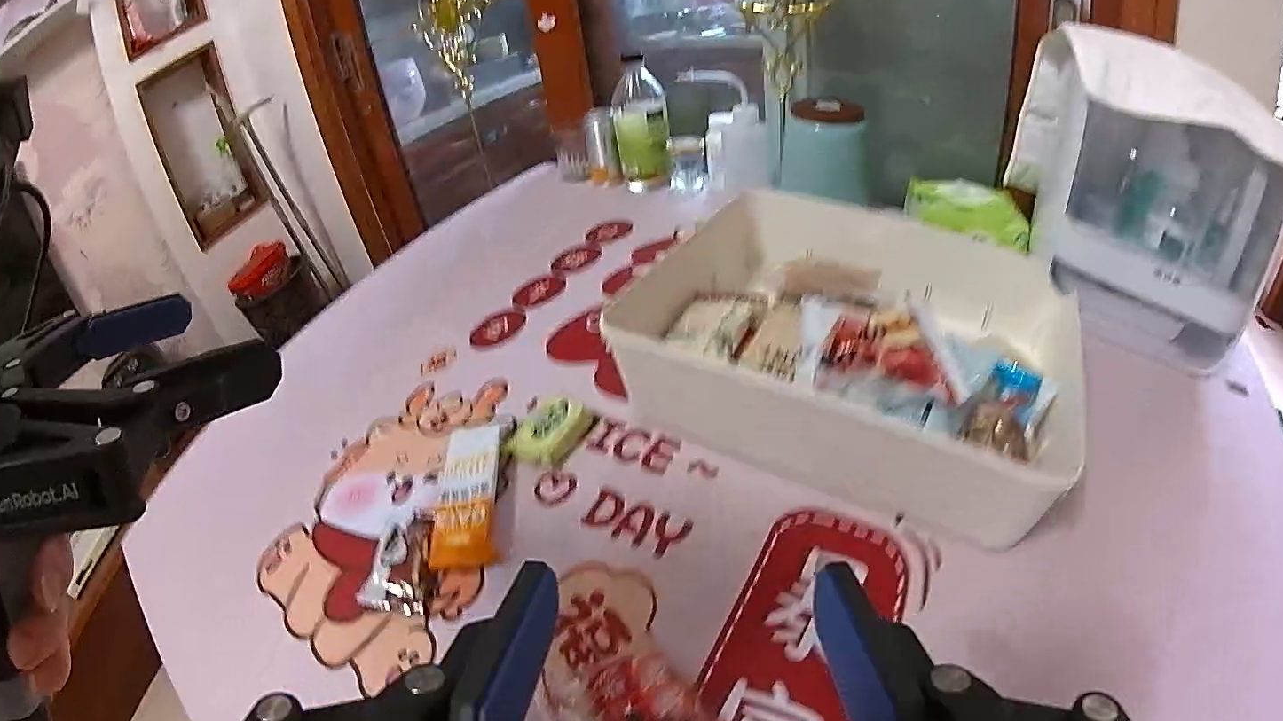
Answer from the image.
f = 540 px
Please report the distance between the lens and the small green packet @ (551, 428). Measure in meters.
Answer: 0.38 m.
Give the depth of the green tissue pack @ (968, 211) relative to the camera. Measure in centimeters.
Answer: 48 cm.
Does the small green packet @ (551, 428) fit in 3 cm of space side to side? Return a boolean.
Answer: False
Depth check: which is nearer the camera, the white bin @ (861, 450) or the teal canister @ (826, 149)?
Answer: The white bin.
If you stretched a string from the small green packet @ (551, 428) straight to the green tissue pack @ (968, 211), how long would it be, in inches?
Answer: 18 in.
